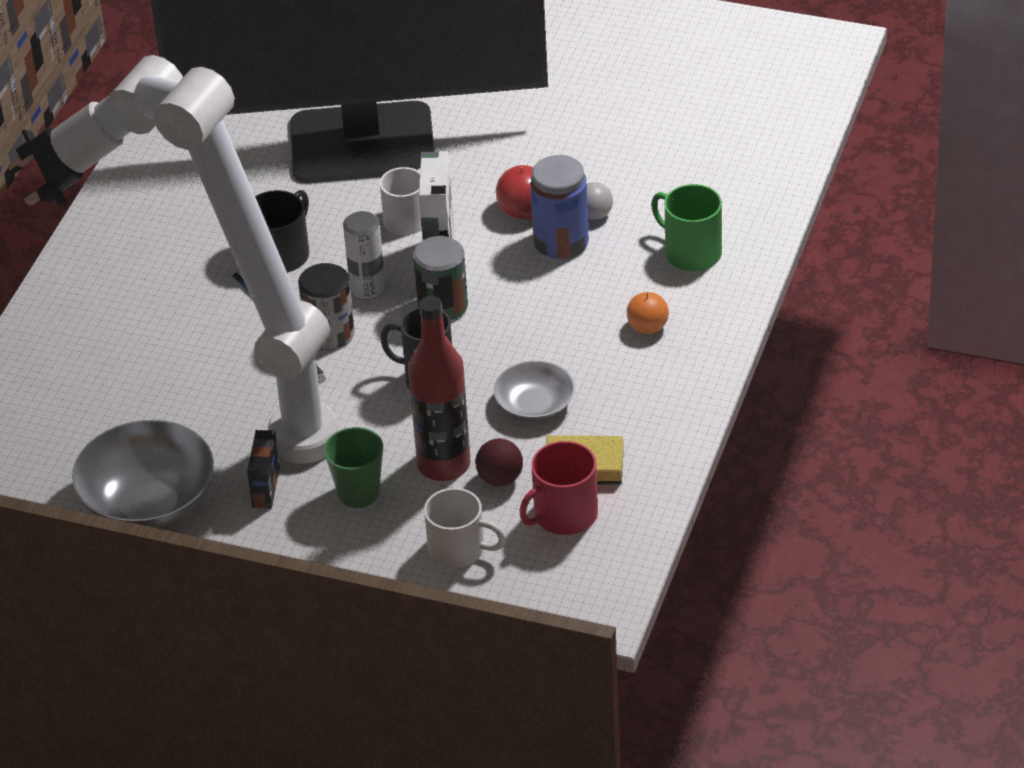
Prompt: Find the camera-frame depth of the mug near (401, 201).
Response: 5.06 m

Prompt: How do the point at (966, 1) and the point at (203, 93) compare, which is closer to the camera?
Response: the point at (203, 93)

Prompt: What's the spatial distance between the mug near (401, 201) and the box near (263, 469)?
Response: 0.59 m

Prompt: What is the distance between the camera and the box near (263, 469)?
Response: 4.66 m

